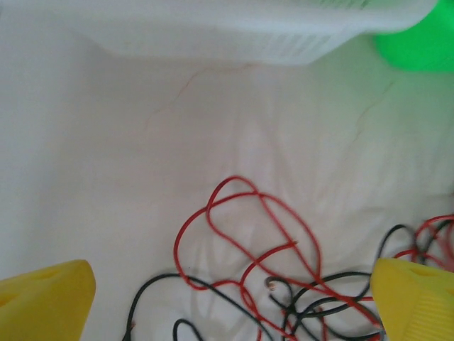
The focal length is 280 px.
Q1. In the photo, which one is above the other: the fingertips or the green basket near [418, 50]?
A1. The green basket near [418, 50].

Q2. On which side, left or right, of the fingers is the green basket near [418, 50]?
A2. Right.

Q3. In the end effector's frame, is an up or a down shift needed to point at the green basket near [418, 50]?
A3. Up.

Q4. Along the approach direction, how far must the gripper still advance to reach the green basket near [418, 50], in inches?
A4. 7.0 in.

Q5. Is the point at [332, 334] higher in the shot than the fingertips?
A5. No.

